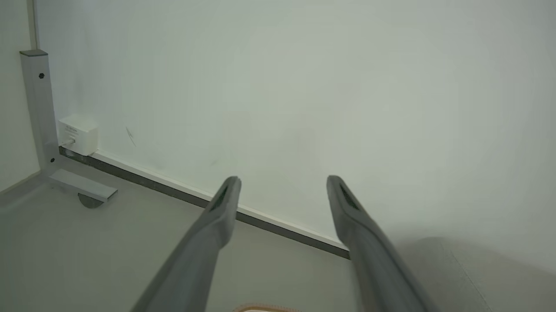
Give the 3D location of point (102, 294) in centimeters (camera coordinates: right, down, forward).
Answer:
(-37.9, 28.1, 43.4)

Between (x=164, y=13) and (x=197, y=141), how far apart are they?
314 millimetres

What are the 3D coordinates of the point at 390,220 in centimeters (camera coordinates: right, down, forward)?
(38.2, 18.8, 70.6)

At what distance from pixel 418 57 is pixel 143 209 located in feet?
2.77

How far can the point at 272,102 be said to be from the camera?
0.54 metres

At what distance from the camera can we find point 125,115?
0.59 meters

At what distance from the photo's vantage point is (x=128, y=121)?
0.59 metres

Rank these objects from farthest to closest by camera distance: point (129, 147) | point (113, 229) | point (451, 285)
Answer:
point (129, 147) → point (113, 229) → point (451, 285)

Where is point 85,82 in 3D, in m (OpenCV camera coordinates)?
(-0.522, -0.226, 0.547)

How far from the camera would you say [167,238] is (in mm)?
595

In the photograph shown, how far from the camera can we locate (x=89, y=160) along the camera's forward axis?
25.60 inches

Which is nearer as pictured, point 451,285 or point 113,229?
point 451,285

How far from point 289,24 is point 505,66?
51.4 centimetres

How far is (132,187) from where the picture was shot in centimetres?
67.9

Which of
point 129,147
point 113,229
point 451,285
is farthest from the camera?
point 129,147

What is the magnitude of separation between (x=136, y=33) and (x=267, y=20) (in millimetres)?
315

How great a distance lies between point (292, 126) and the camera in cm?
57.0

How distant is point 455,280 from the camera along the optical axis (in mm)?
459

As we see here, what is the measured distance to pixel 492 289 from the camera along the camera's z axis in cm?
41.8

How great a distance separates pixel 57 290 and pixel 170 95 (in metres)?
0.50

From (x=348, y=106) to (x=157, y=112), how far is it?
51.5 cm

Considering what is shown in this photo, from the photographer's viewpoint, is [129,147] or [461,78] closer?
[461,78]

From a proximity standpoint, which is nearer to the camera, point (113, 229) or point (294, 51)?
point (294, 51)
